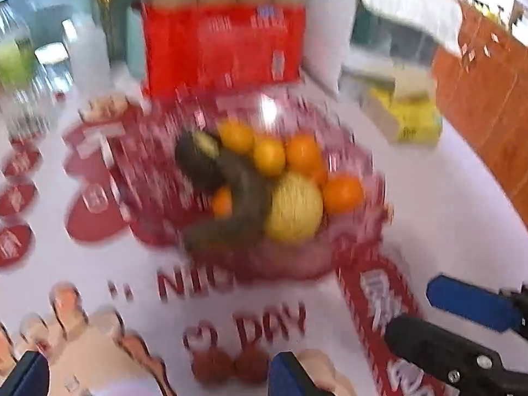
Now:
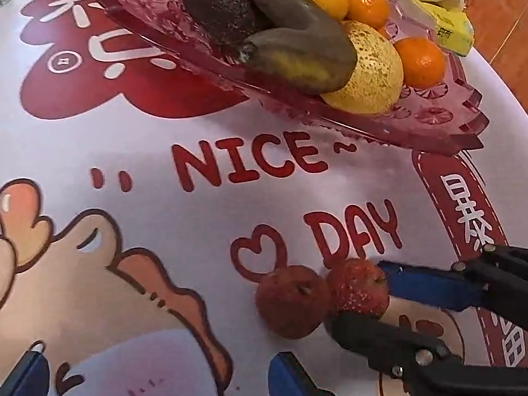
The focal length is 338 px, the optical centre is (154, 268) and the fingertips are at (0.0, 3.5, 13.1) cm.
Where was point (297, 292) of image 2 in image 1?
[220, 363]
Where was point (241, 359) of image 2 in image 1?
out of view
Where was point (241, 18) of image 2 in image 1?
[209, 177]
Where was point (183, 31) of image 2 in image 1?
[176, 177]
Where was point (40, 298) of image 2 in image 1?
[77, 357]
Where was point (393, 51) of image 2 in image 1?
[314, 196]
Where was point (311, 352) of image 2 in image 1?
out of view
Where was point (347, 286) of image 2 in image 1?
[254, 361]
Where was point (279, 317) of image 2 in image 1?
[207, 376]
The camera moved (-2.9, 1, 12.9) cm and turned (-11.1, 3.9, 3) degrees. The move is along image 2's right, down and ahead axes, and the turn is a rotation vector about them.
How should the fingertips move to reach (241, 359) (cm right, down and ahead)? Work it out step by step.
Match in image 1: out of view, so can't triangulate
Estimated depth ≈ 13.9 cm
Right of the camera ≈ 3.8 cm
Down from the camera ≈ 3.9 cm
Offset = (right, down, depth) - fingertips = (3.8, 3.9, 13.9) - (0.0, 3.5, 13.1) = (3.8, 0.4, 0.8) cm
Between the fingers? maybe
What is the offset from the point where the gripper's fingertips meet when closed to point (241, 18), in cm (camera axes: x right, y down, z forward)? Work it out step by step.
Match in image 1: (209, 177)
Lens distortion: too large to triangulate
Estimated depth ≈ 16.6 cm
Right of the camera ≈ 5.6 cm
Down from the camera ≈ -16.0 cm
Offset = (right, down, depth) - fingertips = (5.6, -16.0, 16.6) - (0.0, 3.5, 13.1) = (5.6, -19.5, 3.5) cm
Between the fingers? no
